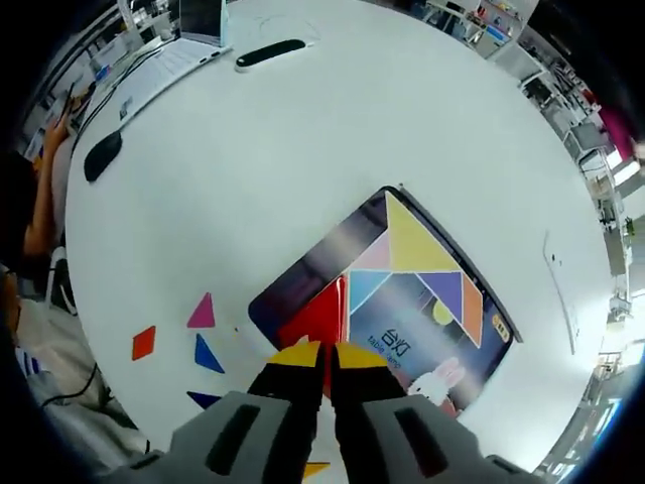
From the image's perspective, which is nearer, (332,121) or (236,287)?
(236,287)

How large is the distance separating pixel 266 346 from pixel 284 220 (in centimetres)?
9.9

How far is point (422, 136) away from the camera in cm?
20.5

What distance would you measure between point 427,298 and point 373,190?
10.3 cm

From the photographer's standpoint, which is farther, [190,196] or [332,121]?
[332,121]

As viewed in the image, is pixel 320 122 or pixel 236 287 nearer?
pixel 236 287

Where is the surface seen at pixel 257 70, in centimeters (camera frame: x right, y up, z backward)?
(-10.2, 25.6, -22.4)

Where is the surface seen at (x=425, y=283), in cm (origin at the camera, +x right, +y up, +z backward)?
(7.4, -3.0, -14.5)

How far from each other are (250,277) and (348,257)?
7.8 centimetres

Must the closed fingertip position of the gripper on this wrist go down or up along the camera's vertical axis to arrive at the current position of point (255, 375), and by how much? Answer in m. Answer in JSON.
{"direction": "down", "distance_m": 0.052}

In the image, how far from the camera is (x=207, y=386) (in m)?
0.134

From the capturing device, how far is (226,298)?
15.4cm

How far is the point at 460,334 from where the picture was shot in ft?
0.443

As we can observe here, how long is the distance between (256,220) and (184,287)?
0.292ft

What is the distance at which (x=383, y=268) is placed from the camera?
0.482 feet

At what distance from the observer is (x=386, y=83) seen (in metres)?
0.228

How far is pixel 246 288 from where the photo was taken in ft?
0.516

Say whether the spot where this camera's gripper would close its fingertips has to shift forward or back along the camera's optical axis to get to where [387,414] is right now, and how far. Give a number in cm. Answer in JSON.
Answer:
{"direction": "back", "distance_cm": 7.7}

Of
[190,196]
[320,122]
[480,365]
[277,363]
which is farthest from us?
[320,122]

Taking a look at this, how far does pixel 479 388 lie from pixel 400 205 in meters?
0.187

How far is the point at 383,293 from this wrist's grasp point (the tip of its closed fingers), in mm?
38

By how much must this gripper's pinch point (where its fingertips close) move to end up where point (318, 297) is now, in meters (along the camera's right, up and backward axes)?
(-0.016, 0.019, -0.013)

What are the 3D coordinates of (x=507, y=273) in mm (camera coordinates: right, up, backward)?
(204, -34, -173)

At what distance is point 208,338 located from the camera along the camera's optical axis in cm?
14.6

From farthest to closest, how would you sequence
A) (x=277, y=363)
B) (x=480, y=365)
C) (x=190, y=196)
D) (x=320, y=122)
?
(x=320, y=122) > (x=190, y=196) > (x=480, y=365) > (x=277, y=363)

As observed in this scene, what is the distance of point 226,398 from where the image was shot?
0.181 ft

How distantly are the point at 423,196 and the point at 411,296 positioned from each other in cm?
9.9
